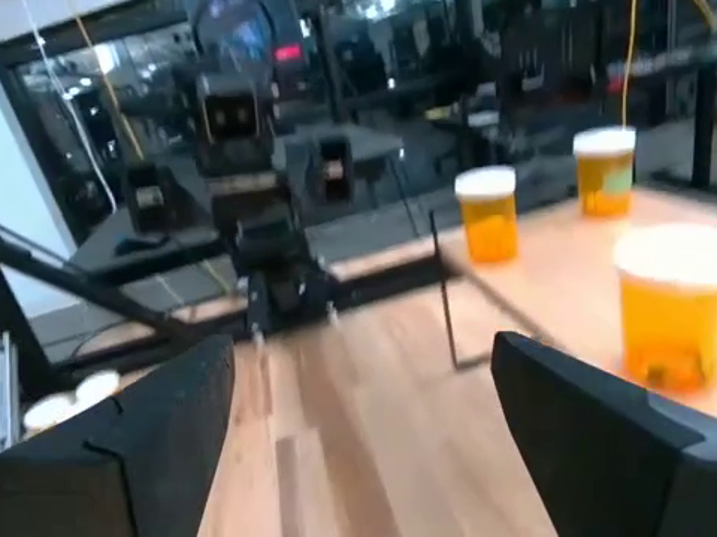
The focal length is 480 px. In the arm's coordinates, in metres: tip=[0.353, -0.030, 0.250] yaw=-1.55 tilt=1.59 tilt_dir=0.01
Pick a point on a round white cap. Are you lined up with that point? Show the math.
Round white cap: at (671, 254)
Where the gripper would land if it went straight down: below the picture
Offset right in the picture ≈ 0.136 m
Offset up in the picture ≈ 0.104 m
Picture right, in the arm's axes = (cos(yaw), sin(yaw)) = (cos(-1.55), sin(-1.55)) = (0.021, -1.000)
Picture up, in the arm's axes = (-sin(yaw), cos(yaw)) = (1.000, 0.021)
Move = offset right × picture right + offset up × picture up = 0.136 × (0.021, -1.000) + 0.104 × (1.000, 0.021) = (0.107, -0.134) m
Goal = tip + move = (0.353, -0.030) + (0.107, -0.134) = (0.460, -0.164) m
Distance to move = √(0.107² + (-0.134)²) = 0.171 m
Lined up (within 0.02 m)? 0.171 ≥ 0.02, so no
